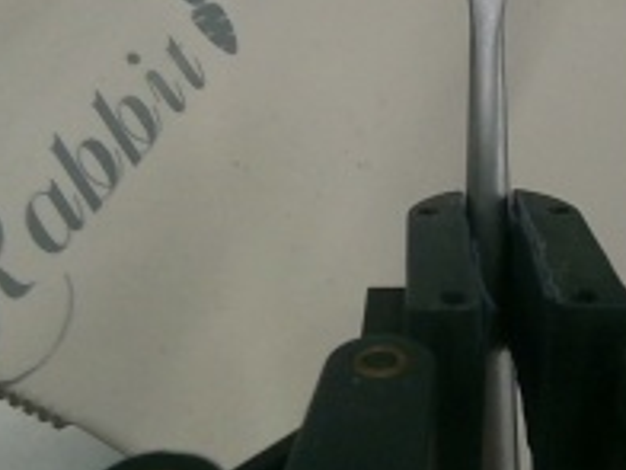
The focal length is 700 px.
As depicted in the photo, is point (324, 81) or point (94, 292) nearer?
point (94, 292)

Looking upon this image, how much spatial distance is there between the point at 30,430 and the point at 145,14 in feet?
0.315

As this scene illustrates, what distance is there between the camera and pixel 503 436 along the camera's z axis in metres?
0.092

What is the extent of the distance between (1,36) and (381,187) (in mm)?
93

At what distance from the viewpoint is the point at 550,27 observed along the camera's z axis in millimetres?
198

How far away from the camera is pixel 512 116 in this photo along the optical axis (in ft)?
0.619

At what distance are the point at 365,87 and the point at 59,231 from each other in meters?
0.080

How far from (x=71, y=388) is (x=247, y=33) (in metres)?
0.092

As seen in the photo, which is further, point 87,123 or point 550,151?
point 550,151

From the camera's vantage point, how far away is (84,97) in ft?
0.548

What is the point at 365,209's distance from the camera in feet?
0.570

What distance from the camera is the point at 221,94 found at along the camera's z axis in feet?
0.569

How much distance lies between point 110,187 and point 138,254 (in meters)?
0.017

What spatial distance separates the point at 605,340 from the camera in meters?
0.066

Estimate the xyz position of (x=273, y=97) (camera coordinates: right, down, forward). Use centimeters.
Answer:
(-0.9, -3.4, 17.6)

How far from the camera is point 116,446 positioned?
151 mm

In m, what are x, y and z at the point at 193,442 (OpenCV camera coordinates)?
(-0.024, 0.043, 0.154)

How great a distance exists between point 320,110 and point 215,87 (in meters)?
0.026

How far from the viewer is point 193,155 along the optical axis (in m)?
0.169

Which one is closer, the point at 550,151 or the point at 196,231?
the point at 196,231

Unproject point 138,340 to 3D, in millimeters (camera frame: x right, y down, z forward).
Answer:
(-36, 22, 157)
